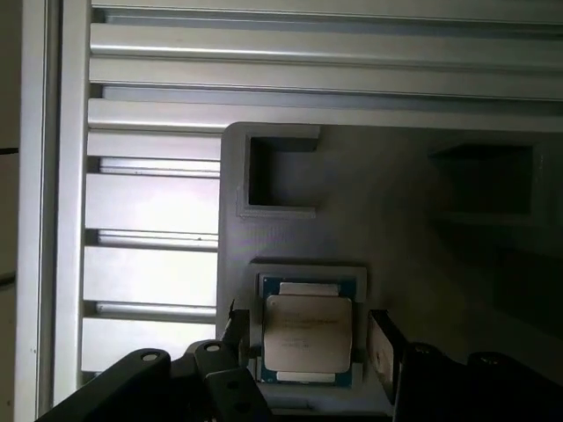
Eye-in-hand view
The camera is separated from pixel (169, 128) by 18.7 centimetres.
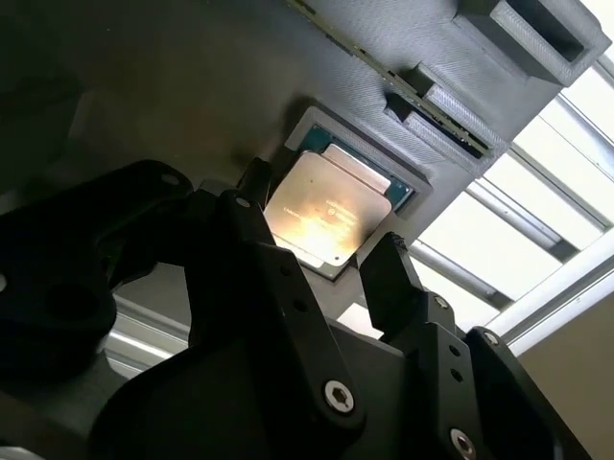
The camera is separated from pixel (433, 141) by 12.3 centimetres.
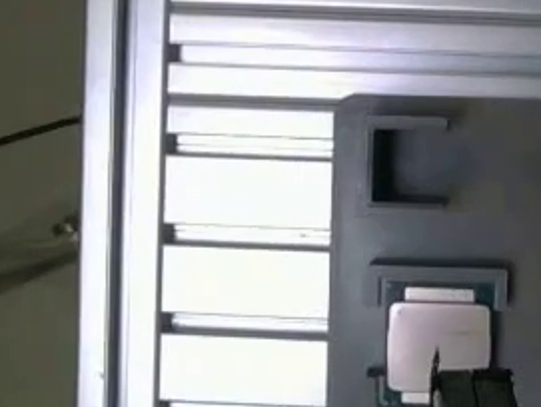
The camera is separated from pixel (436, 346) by 32.1 centimetres.
